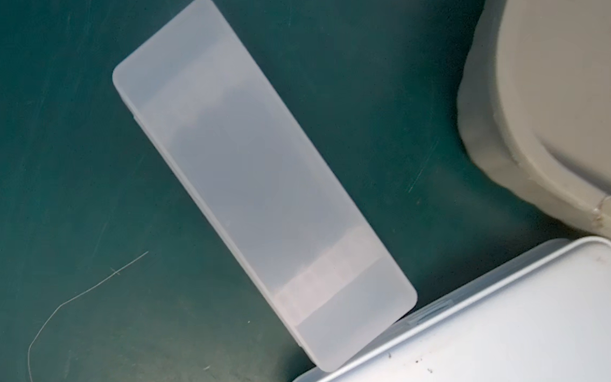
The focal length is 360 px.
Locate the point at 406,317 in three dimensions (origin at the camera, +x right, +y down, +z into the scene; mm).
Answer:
(58, 71, 220)

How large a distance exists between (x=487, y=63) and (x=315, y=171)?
0.086 m

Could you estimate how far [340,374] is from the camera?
19.3 cm

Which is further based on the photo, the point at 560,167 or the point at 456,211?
the point at 456,211

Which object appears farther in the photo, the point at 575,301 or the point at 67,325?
the point at 575,301

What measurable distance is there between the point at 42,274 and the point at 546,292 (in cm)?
27.7

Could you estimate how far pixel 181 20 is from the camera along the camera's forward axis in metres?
0.190

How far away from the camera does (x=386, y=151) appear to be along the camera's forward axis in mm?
228

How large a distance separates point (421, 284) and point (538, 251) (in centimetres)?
6.3

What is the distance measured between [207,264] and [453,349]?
14.0 centimetres

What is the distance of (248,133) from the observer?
0.197 metres

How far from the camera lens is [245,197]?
0.635ft

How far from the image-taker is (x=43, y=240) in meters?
0.184

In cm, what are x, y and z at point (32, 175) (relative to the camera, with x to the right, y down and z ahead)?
(-15.6, -0.9, 18.7)

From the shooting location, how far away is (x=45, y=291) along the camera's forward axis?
0.596ft

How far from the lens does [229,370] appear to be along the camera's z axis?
198 millimetres

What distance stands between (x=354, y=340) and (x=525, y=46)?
0.187 m

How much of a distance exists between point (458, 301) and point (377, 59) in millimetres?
136

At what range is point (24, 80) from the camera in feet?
0.626

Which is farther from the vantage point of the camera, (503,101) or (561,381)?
(561,381)

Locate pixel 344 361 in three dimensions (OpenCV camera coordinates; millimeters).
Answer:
(20, 87, 192)
